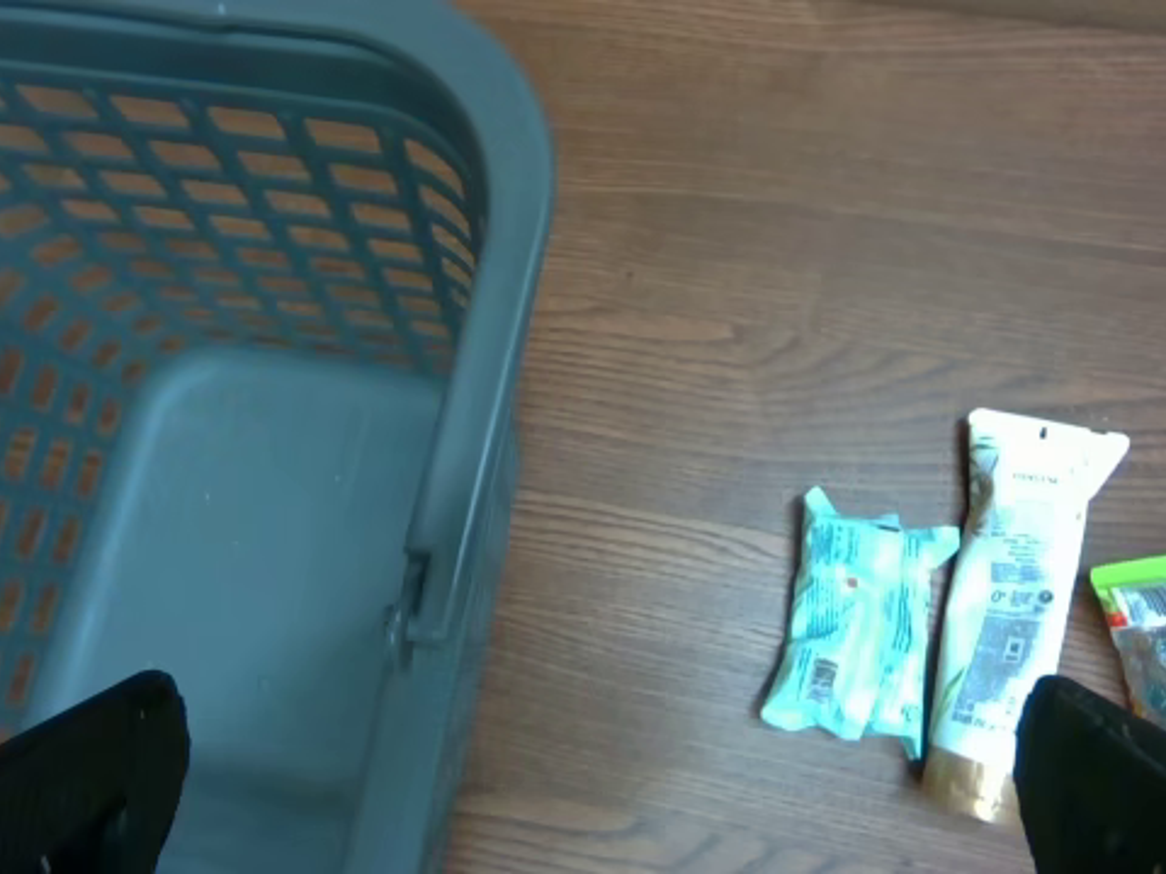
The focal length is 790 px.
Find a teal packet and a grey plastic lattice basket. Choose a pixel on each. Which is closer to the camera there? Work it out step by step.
Teal packet: pixel (856, 656), depth ≈ 40.1 cm
Grey plastic lattice basket: pixel (180, 210), depth ≈ 32.1 cm
Comparison: 32.1 < 40.1
Answer: grey plastic lattice basket
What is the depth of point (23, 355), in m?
0.372
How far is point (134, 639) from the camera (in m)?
0.427
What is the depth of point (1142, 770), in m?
0.071
